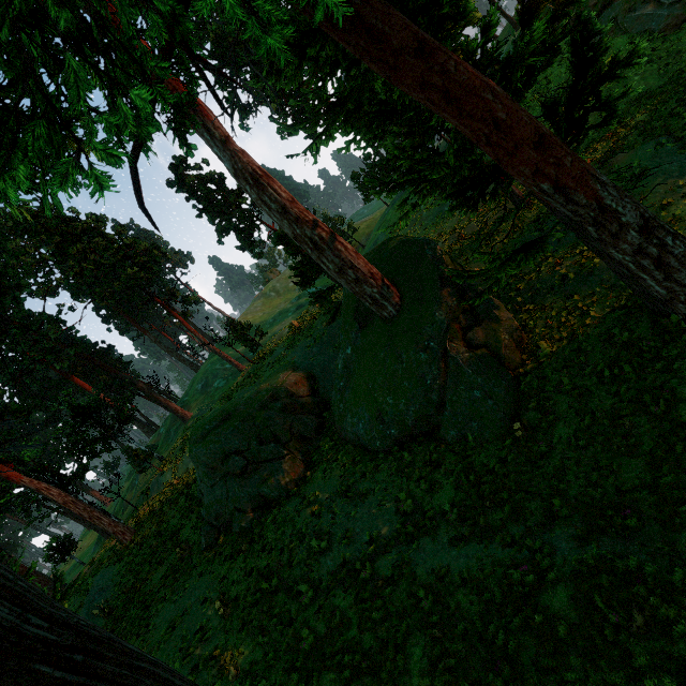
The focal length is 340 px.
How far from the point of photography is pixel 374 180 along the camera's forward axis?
29.7 ft

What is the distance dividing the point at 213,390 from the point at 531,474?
37.6 metres

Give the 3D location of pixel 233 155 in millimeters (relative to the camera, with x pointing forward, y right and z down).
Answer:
(14328, -4589, -7813)

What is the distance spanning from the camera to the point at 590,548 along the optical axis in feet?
24.4

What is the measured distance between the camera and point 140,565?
61.1 ft

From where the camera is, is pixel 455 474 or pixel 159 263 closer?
pixel 455 474

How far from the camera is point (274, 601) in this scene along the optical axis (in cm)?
1149

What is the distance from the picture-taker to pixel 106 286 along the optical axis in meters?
31.4

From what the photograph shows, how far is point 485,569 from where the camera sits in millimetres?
8359

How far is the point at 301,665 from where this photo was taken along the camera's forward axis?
30.3 feet

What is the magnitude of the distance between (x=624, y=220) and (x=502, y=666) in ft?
26.8

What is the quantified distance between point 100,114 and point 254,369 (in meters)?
27.7

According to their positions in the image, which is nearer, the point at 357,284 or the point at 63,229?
the point at 357,284

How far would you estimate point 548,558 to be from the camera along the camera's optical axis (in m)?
7.52

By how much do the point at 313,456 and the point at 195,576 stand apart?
705cm

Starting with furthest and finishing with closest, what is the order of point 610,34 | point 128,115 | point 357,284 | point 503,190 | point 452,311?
1. point 610,34
2. point 503,190
3. point 357,284
4. point 452,311
5. point 128,115

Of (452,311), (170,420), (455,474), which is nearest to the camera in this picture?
(455,474)

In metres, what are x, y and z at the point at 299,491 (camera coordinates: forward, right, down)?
(15.13, -1.92, 6.55)

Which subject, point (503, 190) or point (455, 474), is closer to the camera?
point (455, 474)

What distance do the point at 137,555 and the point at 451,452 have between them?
62.7ft

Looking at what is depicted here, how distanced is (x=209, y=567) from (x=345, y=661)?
8809 mm

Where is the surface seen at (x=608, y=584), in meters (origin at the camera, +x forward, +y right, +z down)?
(6.59, 5.09, 4.64)

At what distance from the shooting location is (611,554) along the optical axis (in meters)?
7.00
